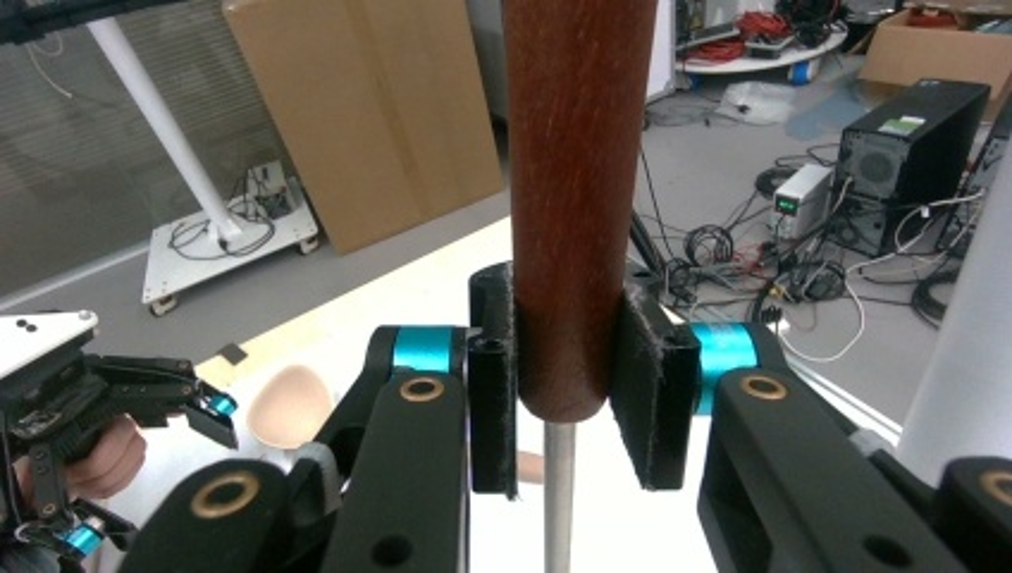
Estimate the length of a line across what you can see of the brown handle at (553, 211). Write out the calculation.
Actual size ≈ 1.9 cm
Endpoints: (511, 211), (631, 211)
Apparent size = 631 - 511 = 120 px
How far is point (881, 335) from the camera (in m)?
1.256
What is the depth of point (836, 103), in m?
2.237
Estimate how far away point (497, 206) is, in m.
2.085
